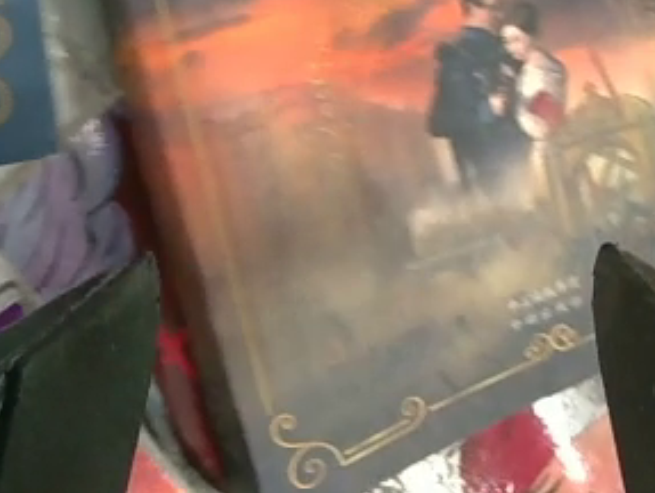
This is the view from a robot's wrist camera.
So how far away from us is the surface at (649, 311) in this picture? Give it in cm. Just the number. 11.5
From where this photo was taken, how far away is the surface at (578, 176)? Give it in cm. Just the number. 19.2
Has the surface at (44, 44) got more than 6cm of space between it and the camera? yes
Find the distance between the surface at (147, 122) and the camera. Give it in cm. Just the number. 15.6
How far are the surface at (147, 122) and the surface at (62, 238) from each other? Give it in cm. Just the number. 3.0
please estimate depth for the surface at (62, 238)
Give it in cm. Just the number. 16.9
